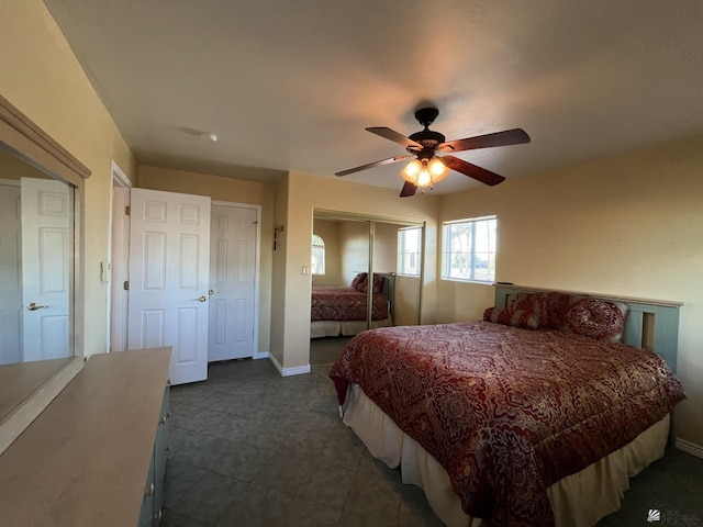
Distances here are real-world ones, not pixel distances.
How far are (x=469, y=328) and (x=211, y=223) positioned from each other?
11.2 ft

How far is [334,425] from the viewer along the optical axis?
8.32ft

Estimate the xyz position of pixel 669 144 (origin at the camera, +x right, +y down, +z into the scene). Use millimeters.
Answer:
(2609, -978, 2393)

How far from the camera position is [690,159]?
2.31 metres

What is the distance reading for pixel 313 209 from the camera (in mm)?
3625

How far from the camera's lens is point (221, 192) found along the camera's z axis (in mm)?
3859

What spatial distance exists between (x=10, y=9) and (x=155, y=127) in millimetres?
1479

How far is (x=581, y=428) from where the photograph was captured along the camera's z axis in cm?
151

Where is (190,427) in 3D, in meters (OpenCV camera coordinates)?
(-1.35, 1.37, 2.44)

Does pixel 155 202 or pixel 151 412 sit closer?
pixel 151 412

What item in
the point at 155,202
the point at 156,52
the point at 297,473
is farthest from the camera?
the point at 155,202

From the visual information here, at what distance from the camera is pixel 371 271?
164 inches

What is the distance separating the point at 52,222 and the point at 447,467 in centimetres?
220

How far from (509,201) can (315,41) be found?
312cm

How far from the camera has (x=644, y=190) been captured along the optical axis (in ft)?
8.38

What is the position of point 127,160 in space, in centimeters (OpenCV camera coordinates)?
(-219, -100, 285)

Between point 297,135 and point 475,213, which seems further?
point 475,213

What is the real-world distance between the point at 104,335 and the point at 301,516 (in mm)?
1840

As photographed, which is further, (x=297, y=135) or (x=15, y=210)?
(x=297, y=135)

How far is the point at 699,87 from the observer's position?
164 centimetres

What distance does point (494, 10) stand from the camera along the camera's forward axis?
3.86 feet

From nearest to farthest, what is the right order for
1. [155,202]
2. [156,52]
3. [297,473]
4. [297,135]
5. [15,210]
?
[15,210]
[156,52]
[297,473]
[297,135]
[155,202]

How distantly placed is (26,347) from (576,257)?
159 inches
